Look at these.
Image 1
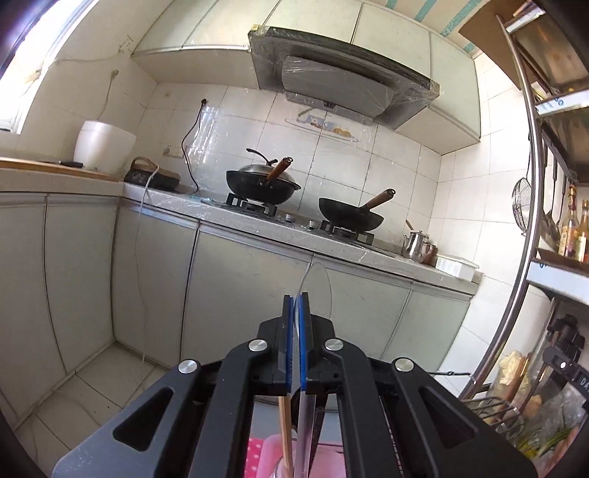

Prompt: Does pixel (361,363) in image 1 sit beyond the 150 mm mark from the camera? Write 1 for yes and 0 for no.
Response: 0

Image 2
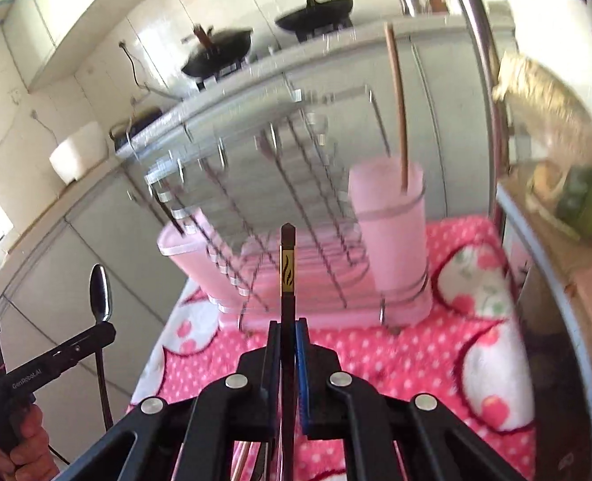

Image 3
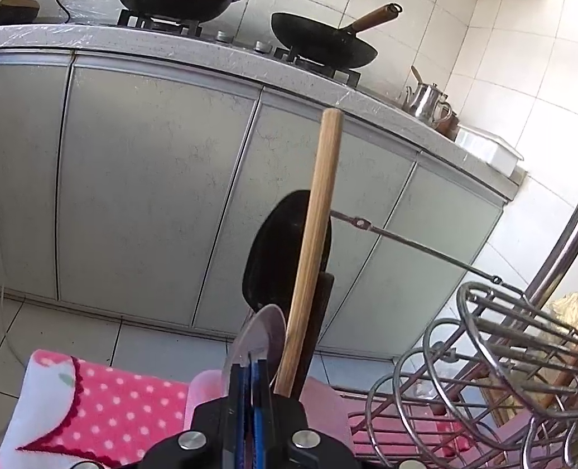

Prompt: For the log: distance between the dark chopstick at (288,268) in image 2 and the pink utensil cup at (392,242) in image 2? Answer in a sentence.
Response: The direct distance between the dark chopstick at (288,268) in image 2 and the pink utensil cup at (392,242) in image 2 works out to 116 mm.

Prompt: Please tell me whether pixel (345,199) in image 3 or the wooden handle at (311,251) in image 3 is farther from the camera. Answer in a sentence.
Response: For pixel (345,199) in image 3 versus the wooden handle at (311,251) in image 3, the deeper object is pixel (345,199) in image 3.

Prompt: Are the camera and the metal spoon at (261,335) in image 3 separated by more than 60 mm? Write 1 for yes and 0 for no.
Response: 1

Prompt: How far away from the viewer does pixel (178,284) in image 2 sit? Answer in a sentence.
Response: Judging by eye, pixel (178,284) in image 2 is 1172 mm from the camera.

